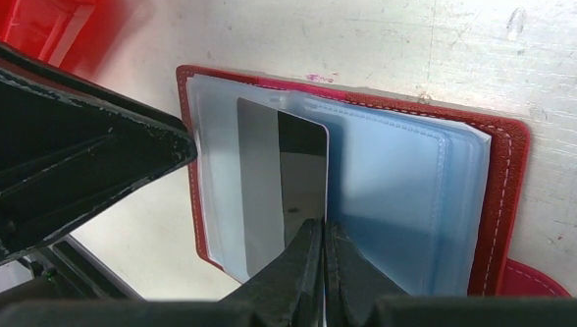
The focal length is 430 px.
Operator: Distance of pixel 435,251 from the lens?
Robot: 12.5 cm
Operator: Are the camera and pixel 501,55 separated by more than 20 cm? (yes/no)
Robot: no
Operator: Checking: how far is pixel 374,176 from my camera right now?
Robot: 13.5 cm
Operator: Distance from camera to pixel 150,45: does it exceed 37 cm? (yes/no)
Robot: no
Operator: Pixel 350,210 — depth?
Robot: 14.6 cm
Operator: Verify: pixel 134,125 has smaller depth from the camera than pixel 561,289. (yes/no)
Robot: no
